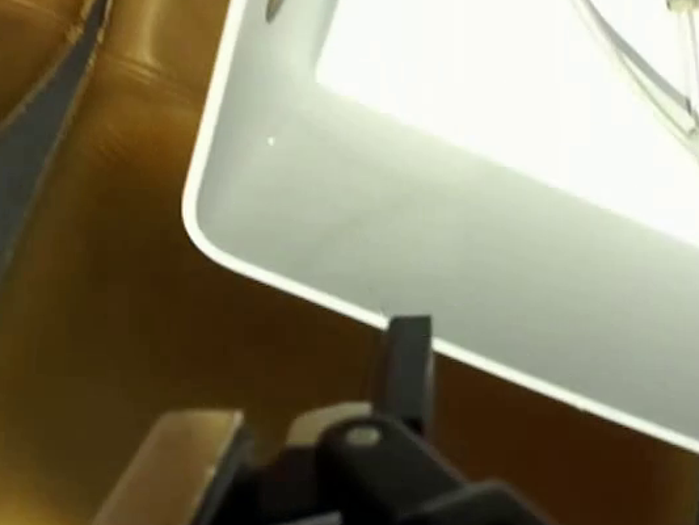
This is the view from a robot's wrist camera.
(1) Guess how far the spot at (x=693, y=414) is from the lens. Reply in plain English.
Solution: The spot at (x=693, y=414) appears at a camera distance of 45.0 cm.
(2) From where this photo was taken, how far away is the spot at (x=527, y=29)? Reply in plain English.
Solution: In this image, the depth of the spot at (x=527, y=29) is roughly 49.0 cm.
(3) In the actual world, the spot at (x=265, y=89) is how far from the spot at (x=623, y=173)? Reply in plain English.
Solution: Going straight from the spot at (x=265, y=89) to the spot at (x=623, y=173) covers 20.7 cm.
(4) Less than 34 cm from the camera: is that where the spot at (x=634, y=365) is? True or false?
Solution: false
